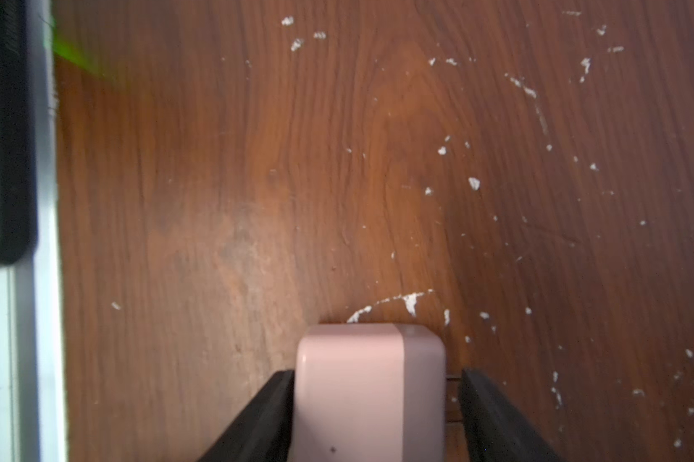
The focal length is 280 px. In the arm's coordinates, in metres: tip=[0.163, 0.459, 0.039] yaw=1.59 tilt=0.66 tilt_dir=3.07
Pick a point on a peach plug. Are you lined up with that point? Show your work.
Peach plug: pixel (368, 392)
Where the gripper would land if lowered straight down: (376, 390)
Error right in the image ≈ -0.005 m
Error up in the image ≈ 0.006 m
Image right, in the arm's axes = (cos(yaw), sin(yaw)) = (cos(1.59), sin(1.59)) = (-0.019, 1.000)
Image up, in the arm's axes = (-sin(yaw), cos(yaw)) = (-1.000, -0.019)
Move = error right × image right + error up × image up = -0.005 × (-0.019, 1.000) + 0.006 × (-1.000, -0.019) = (-0.006, -0.005) m
New position = tip + move = (0.163, 0.459) + (-0.006, -0.005) = (0.157, 0.454) m
Length of the move = √((-0.006)² + (-0.005)²) = 0.008 m
Lined up (within 0.02 m)? 0.008 < 0.02, so yes
